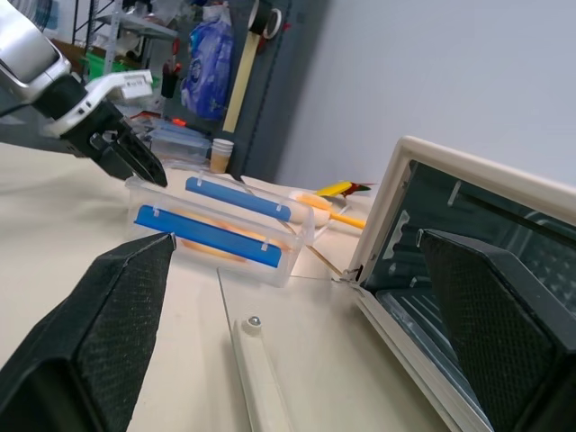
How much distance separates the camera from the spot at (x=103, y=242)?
0.365 meters
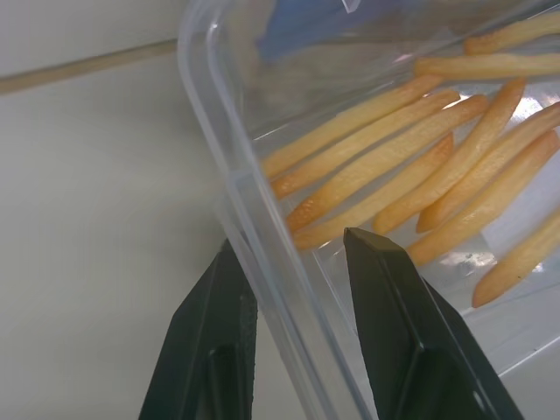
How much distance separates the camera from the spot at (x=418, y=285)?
0.068 meters
